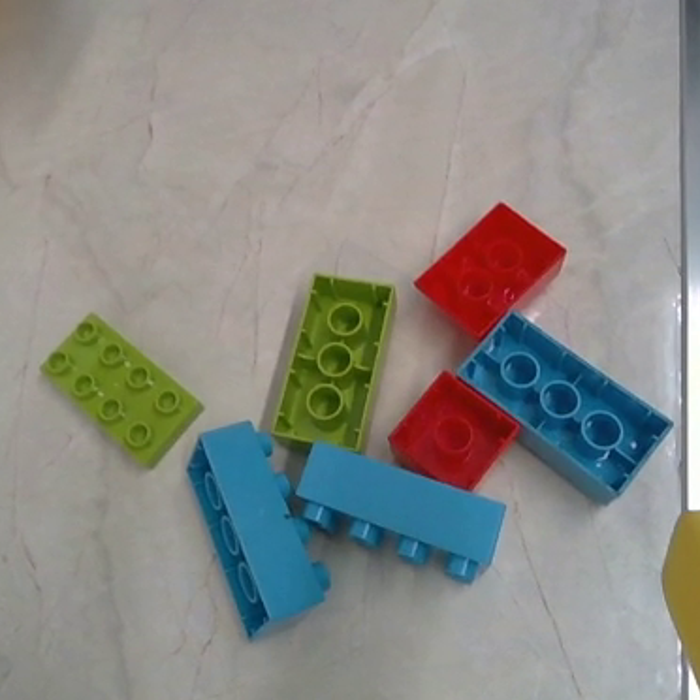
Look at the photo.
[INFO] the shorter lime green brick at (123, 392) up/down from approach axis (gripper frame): 95 millimetres down
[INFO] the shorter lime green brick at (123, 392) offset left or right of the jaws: 65 millimetres left
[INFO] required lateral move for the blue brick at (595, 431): Right
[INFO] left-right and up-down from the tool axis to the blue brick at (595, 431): 102 millimetres right, 83 millimetres down
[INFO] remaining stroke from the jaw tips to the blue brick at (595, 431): 130 millimetres
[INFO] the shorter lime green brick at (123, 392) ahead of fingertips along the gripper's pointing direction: 170 millimetres
